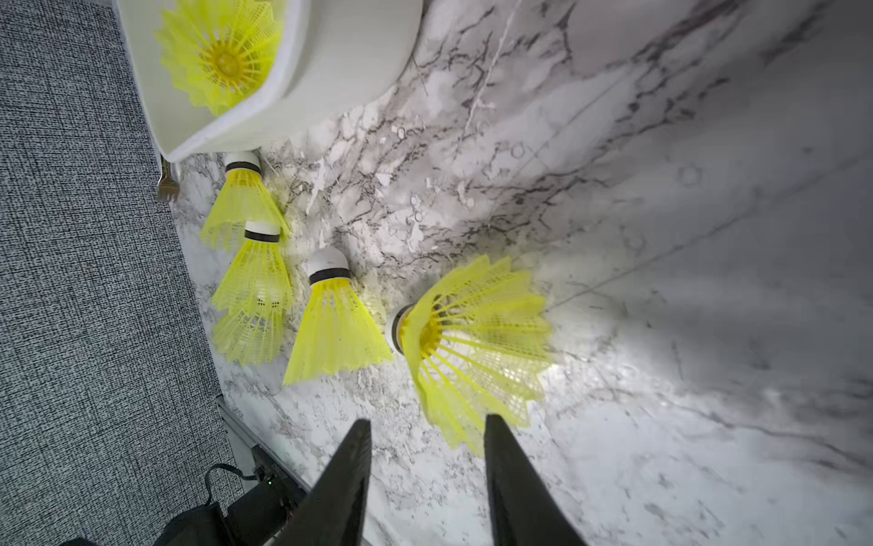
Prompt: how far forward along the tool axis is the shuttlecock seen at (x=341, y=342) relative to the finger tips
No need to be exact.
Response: Around 8 cm

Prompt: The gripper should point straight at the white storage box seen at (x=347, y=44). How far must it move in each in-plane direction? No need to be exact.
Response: Left by 3 cm, up by 10 cm

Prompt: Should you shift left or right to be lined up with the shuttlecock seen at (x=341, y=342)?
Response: Left

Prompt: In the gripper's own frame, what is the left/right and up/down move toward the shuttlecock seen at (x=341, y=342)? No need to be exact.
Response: Left by 5 cm, down by 3 cm

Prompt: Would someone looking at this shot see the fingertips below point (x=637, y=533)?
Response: No

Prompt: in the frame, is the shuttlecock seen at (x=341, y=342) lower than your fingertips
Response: No

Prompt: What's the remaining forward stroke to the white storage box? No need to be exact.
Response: Around 7 cm

